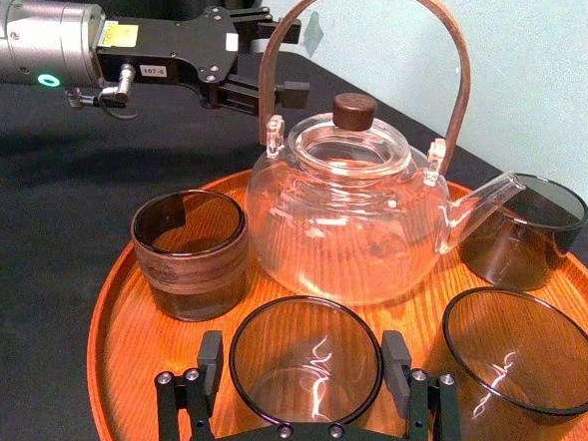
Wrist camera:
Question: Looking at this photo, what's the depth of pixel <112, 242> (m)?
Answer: 0.319

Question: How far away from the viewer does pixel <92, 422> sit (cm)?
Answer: 20.3

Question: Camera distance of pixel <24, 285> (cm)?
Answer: 27.8

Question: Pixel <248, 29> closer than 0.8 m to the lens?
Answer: yep

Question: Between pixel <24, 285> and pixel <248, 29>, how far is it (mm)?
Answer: 265

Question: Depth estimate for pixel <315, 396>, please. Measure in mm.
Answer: 188

